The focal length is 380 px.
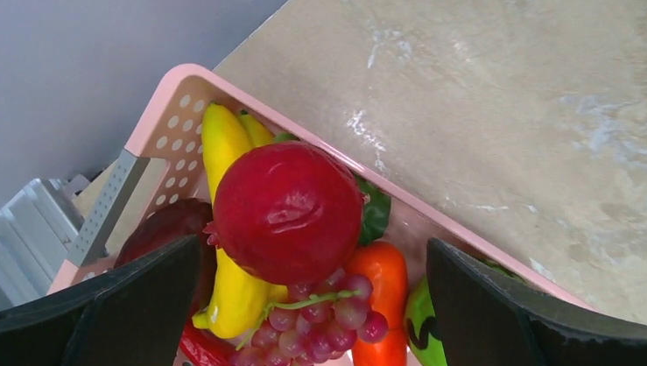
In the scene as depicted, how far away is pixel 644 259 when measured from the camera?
257mm

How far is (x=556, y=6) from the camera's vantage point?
0.262m

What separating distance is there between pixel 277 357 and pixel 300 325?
0.109ft

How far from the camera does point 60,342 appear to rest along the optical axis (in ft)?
0.236

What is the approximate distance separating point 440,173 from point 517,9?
0.130 metres

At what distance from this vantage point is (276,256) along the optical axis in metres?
0.170

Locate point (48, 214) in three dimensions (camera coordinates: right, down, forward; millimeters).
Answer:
(-238, 28, 329)

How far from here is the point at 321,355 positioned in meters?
0.241

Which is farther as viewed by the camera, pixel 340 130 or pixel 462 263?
pixel 340 130

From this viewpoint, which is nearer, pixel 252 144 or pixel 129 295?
pixel 129 295

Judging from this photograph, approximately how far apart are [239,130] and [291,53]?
8.4 centimetres

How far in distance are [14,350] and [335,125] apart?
0.247m

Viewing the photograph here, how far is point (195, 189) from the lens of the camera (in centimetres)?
30.9

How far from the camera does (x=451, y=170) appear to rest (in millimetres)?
277

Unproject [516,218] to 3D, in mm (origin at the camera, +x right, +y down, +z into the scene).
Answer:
(140, 26, 271)

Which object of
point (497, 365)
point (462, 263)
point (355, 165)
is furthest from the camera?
point (355, 165)

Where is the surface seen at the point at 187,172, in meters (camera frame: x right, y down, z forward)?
(-0.104, -0.008, 0.290)

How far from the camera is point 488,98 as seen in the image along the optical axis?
0.271 m

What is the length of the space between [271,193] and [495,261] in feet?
0.416

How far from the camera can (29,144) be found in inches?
10.87

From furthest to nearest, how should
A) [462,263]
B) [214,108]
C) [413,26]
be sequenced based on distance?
[413,26] → [214,108] → [462,263]

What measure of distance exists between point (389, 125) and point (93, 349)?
239 mm

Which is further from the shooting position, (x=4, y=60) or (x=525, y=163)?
(x=525, y=163)
